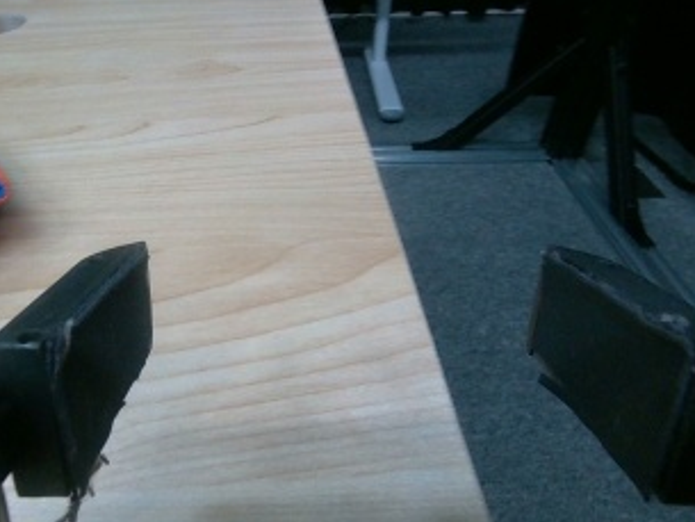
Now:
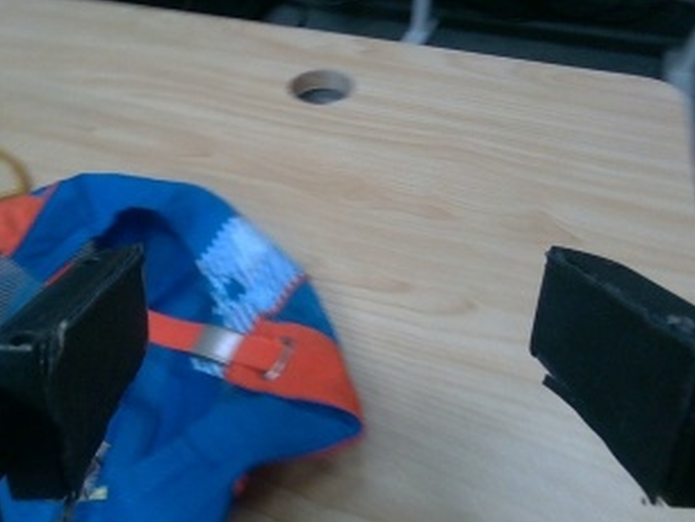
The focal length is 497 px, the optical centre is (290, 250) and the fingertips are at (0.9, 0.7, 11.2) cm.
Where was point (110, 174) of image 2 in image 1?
out of view
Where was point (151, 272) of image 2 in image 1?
out of view
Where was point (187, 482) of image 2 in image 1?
out of view
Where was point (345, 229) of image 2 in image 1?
[16, 106]
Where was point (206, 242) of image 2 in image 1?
out of view
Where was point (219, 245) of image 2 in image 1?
out of view
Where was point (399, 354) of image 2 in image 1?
[75, 170]
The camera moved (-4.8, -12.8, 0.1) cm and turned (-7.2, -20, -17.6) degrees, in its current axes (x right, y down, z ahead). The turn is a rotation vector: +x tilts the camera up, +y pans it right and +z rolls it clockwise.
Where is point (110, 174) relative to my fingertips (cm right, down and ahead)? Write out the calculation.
Same point in image 1: out of view, so can't triangulate
Estimated depth ≈ 24.7 cm
Right of the camera = (x − centre x) × depth / focal length = (110 − 290) × 24.7 / 497 = -8.9 cm
Down from the camera = (y − centre y) × depth / focal length = (174 − 250) × 24.7 / 497 = -3.8 cm
From the fingertips = (right, down, depth) − fingertips = (-8.9, -3.8, 24.7) − (0.9, 0.7, 11.2) = (-9.8, -4.5, 13.5) cm
If I closed now, would that point be between the fingertips? no
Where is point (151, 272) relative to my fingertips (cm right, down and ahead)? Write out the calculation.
Same point in image 1: out of view, so can't triangulate
Estimated depth ≈ 25.0 cm
Right of the camera = (x − centre x) × depth / focal length = (151 − 290) × 25.0 / 497 = -7.0 cm
Down from the camera = (y − centre y) × depth / focal length = (272 − 250) × 25.0 / 497 = 1.1 cm
From the fingertips = (right, down, depth) − fingertips = (-7.0, 1.1, 25.0) − (0.9, 0.7, 11.2) = (-7.9, 0.4, 13.8) cm
If I closed now, would that point be between the fingertips? no
